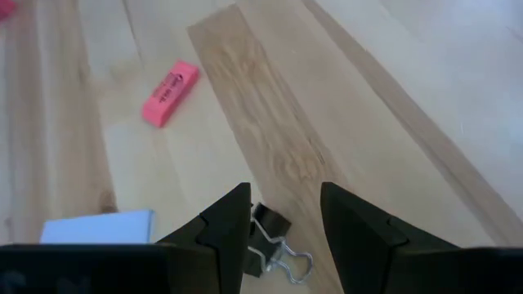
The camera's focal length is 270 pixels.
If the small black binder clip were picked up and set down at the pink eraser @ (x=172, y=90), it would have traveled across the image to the left.
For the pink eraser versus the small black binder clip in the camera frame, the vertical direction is up.
